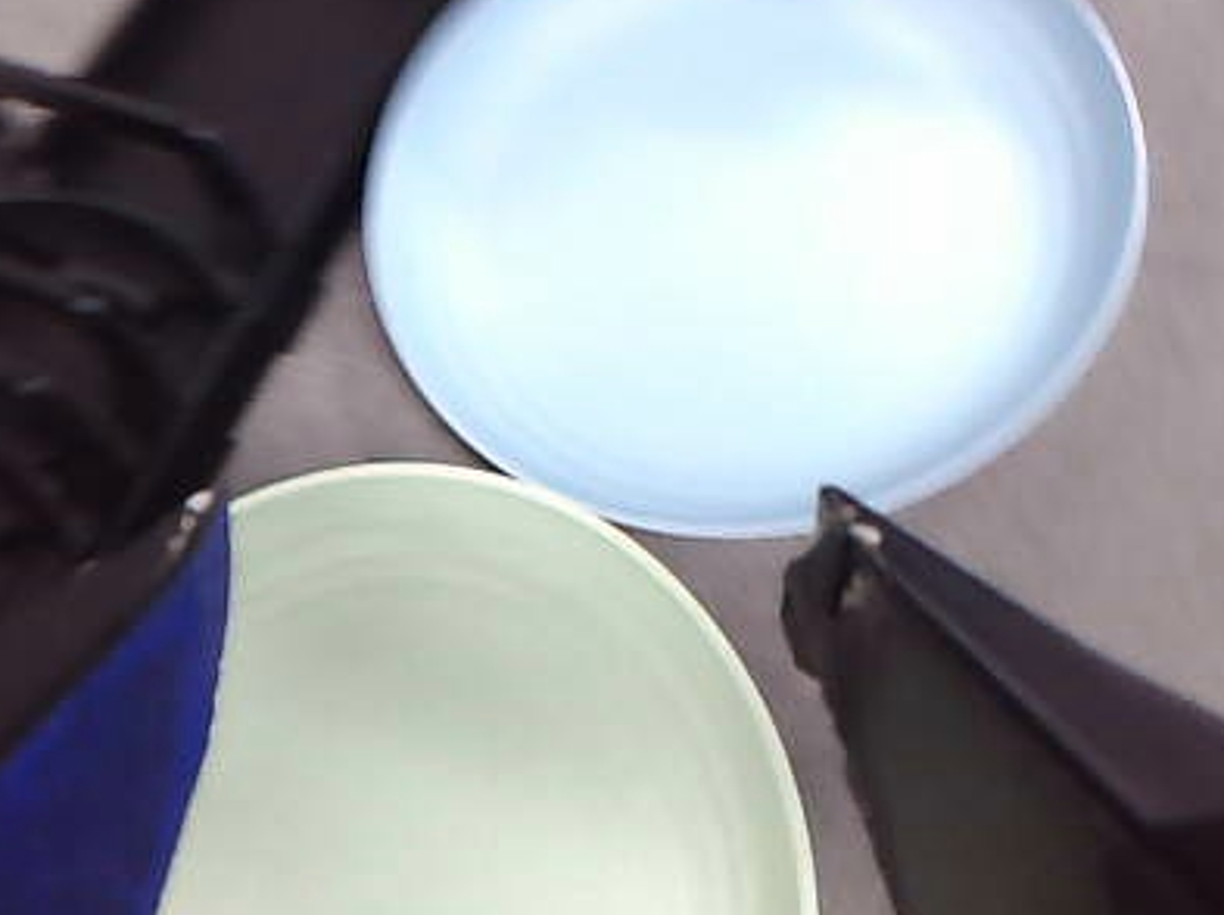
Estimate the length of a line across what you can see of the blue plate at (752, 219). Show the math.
Physical size ≈ 21.1 cm
Edges: (379, 299), (1130, 105)
Apparent size = √((1130 - 379)² + (299 - 105)²) = 776 px
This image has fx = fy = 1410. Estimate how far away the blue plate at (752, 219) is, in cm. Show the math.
Depth = focal length · physical size / apparent size = 1410 · 21.1 / 776 = 38.3 cm
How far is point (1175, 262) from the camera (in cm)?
36.2
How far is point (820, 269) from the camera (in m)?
0.384
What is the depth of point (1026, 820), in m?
0.090
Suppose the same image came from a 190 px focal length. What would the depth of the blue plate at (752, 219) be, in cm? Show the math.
Depth = focal length · physical size / apparent size = 190 · 21.1 / 776 = 5.2 cm
